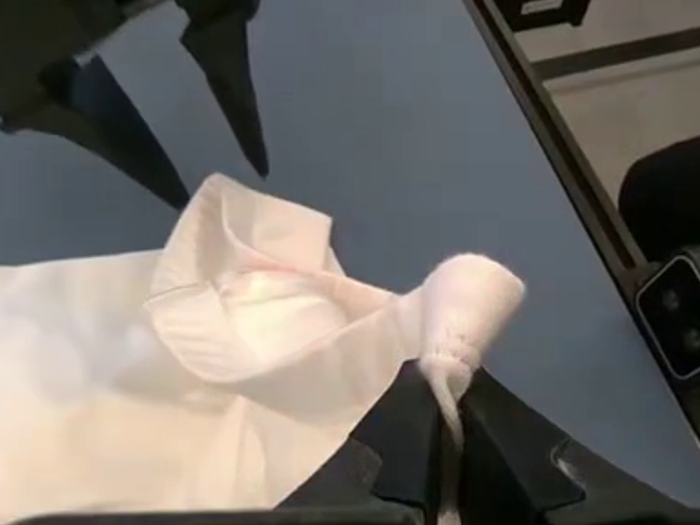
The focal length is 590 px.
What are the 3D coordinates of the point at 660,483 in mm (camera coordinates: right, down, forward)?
(123, 88, 222)

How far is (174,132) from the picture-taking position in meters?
0.339

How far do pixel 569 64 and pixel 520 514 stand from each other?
5.737ft

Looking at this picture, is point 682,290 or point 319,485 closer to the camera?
point 319,485

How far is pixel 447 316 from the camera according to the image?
0.105 m

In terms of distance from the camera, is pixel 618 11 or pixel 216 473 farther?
pixel 618 11

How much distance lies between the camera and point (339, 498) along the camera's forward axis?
59mm

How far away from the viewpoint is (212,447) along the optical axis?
23.5cm

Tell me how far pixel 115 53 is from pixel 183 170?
4.16 inches

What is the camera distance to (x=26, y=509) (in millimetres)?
225

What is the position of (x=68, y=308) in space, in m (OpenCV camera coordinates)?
(-0.126, 0.021, 0.271)

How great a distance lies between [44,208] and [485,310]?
0.915 ft

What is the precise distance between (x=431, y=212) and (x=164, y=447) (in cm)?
16.4

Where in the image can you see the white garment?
(465, 312)

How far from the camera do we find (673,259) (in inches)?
9.04

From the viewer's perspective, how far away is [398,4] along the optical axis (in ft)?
1.281

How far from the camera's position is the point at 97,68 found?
0.829 feet

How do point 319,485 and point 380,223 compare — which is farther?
point 380,223
